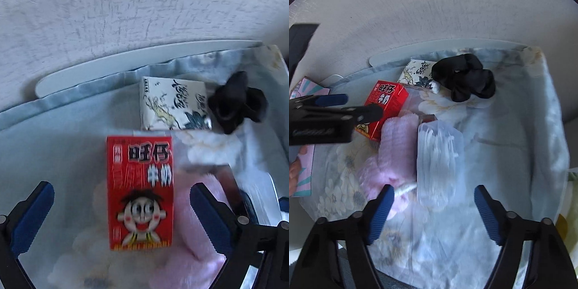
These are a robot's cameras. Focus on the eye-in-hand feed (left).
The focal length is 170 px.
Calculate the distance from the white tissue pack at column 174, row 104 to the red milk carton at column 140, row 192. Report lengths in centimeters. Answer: 7.8 centimeters
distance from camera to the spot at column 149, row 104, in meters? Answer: 0.140 meters
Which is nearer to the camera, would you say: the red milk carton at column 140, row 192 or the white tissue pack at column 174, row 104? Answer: The red milk carton
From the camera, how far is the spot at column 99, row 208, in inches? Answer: 5.7 inches
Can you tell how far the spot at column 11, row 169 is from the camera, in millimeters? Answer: 131 millimeters
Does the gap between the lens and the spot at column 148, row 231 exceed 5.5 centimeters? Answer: Yes
